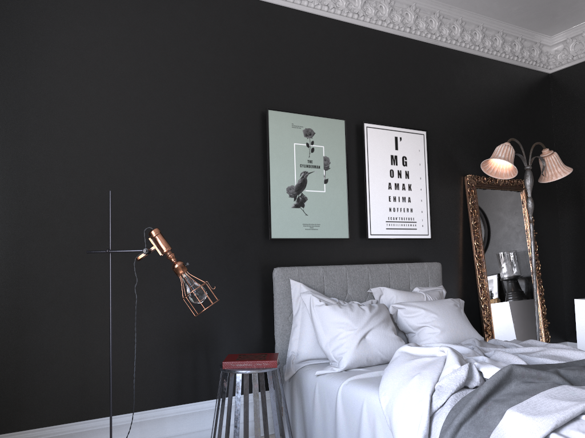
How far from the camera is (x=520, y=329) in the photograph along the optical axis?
17.3 feet

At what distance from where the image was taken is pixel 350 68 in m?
4.63

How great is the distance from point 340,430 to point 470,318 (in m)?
2.54

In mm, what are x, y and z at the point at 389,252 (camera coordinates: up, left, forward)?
(-221, -904, 4702)

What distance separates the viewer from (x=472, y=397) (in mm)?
2418

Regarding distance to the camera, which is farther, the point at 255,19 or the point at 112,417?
the point at 255,19

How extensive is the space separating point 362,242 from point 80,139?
2.46m

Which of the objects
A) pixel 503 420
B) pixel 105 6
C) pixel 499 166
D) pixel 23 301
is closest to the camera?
pixel 503 420

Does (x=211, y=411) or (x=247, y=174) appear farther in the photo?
(x=247, y=174)

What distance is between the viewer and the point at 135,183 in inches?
142

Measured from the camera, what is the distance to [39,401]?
10.6 ft

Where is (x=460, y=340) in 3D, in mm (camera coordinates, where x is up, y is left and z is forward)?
(-862, -1303, 3923)

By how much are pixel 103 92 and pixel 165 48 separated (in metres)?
0.60

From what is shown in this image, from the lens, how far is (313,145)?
4.32m

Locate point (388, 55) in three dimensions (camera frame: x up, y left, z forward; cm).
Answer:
(167, -93, 487)

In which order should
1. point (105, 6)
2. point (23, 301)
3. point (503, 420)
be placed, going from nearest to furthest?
point (503, 420), point (23, 301), point (105, 6)

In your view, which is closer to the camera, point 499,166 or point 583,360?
point 583,360

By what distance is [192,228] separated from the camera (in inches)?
149

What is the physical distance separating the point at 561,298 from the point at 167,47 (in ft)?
16.6

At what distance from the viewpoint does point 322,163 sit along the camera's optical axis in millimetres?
4347

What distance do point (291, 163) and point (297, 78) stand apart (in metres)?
0.77

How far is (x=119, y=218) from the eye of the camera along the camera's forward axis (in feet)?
11.6

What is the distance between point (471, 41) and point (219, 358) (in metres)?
4.17
